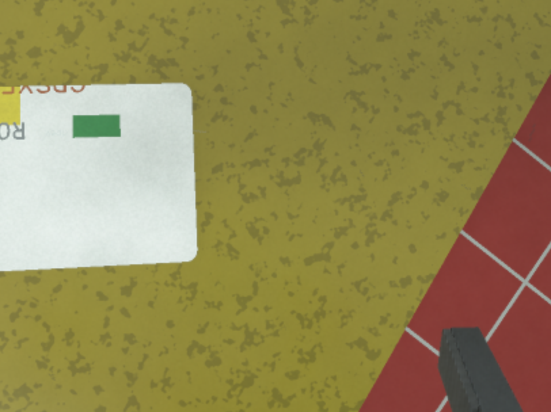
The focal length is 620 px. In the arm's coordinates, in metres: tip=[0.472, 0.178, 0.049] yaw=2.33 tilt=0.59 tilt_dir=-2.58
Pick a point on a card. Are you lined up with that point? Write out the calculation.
Card: at (41, 178)
Spot straight below the gripper: (197, 314)
Error right in the image ≈ -0.045 m
Error up in the image ≈ 0.041 m
Image right, in the arm's axes = (cos(yaw), sin(yaw)) = (cos(2.33), sin(2.33)) = (-0.688, 0.725)
Image up, in the arm's axes = (-sin(yaw), cos(yaw)) = (-0.725, -0.688)
Move = error right × image right + error up × image up = -0.045 × (-0.688, 0.725) + 0.041 × (-0.725, -0.688) = (0.001, -0.061) m
New position = tip + move = (0.472, 0.178) + (0.001, -0.061) = (0.473, 0.117) m
Distance to move = √(0.001² + (-0.061)²) = 0.061 m
Lined up (within 0.02 m)? 0.061 ≥ 0.02, so no
